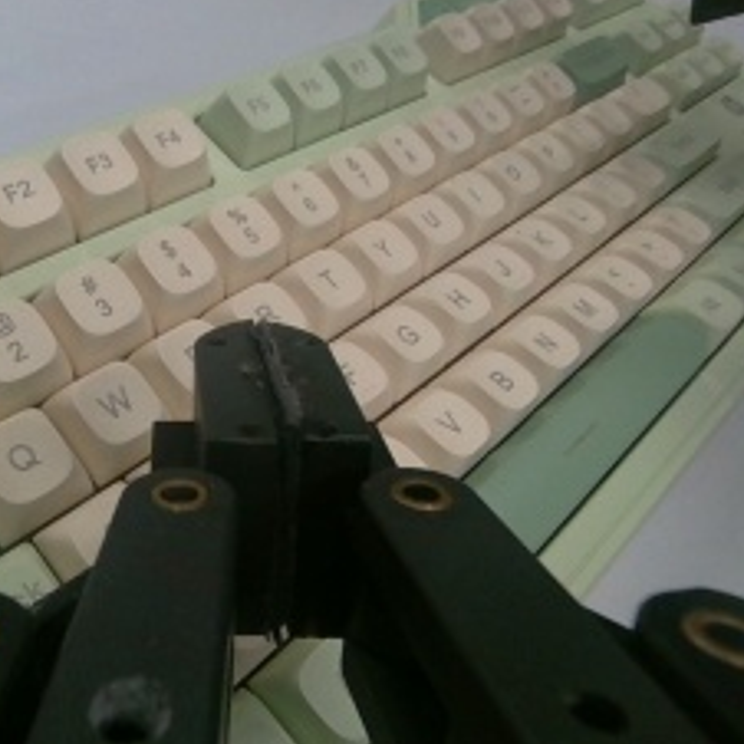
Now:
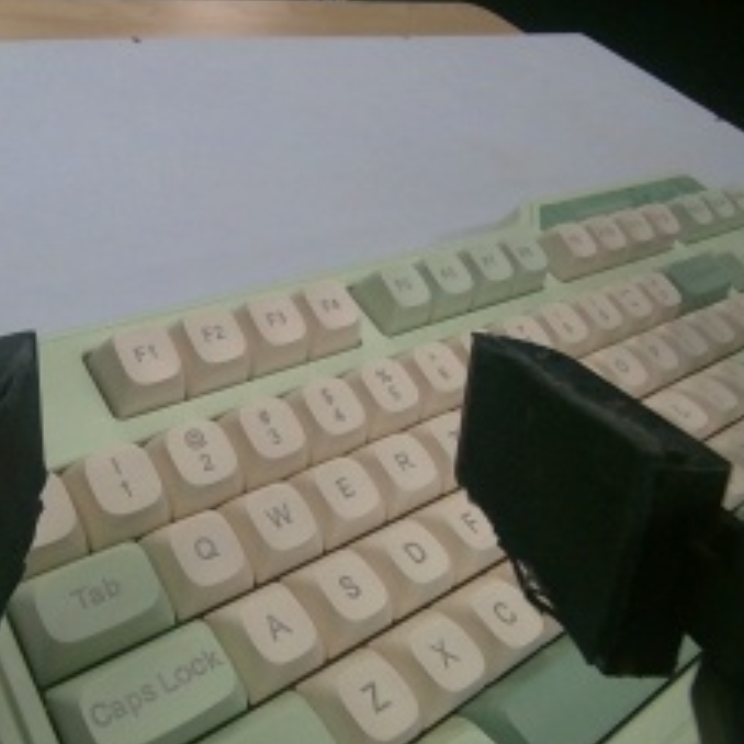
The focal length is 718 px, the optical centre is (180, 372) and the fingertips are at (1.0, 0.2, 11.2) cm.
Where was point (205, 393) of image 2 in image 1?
[22, 266]
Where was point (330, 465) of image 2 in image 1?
[177, 332]
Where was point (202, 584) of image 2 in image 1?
[20, 501]
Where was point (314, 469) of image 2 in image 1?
[159, 338]
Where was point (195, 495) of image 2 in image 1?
[8, 393]
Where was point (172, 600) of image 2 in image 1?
out of view
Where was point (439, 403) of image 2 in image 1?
[308, 239]
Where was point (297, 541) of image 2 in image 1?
[139, 429]
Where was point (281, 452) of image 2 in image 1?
[114, 325]
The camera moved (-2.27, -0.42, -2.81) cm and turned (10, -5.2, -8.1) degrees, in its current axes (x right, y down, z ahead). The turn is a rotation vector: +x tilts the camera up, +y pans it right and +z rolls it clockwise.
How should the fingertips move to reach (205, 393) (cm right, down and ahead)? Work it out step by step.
Match in image 1: (22, 266)
Lens distortion: small
Corrected for the turn = (22, 266) rotated by (-10, 5.2, 8.1) degrees = (98, 376)
Parallax in x = 98 - 205 = -107 px
Pixels from centre = 98 - 180 = -82 px
Depth = (focal length × move right - pixels from centre × move ahead) / parallax = (718 × (-2.27) - (-82) × (-2.81)) / (-107) = (-1629.86 - 230.42) / (-107) = -1860.28 / (-107) = 17.4 cm
Right of the camera = (x - centre x) × depth / focal length = (205 - 180) × 17.4 / 718 = 0.6 cm
Down from the camera = (y - centre y) × depth / focal length = (393 - 372) × 17.4 / 718 = 0.5 cm
Offset = (right, down, depth) - fingertips = (0.6, 0.5, 17.4) - (1.0, 0.2, 11.2) = (-0.4, 0.3, 6.2) cm
Between the fingers? no
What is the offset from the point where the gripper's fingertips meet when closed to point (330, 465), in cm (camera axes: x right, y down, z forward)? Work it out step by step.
Match in image 1: (177, 332)
Lens distortion: small
Corrected for the turn = (177, 332) rotated by (-10, 5.2, 8.1) degrees = (239, 462)
Parallax in x = 239 - 330 = -91 px
Pixels from centre = 239 - 180 = 59 px
Depth = (focal length × move right - pixels from centre × move ahead) / parallax = (718 × (-2.27) - 59 × (-2.81)) / (-91) = (-1629.86 - (-165.79)) / (-91) = -1464.07 / (-91) = 16.1 cm
Right of the camera = (x - centre x) × depth / focal length = (330 - 180) × 16.1 / 718 = 3.4 cm
Down from the camera = (y - centre y) × depth / focal length = (465 - 372) × 16.1 / 718 = 2.1 cm
Offset = (right, down, depth) - fingertips = (3.4, 2.1, 16.1) - (1.0, 0.2, 11.2) = (2.4, 1.9, 4.9) cm
Between the fingers? no
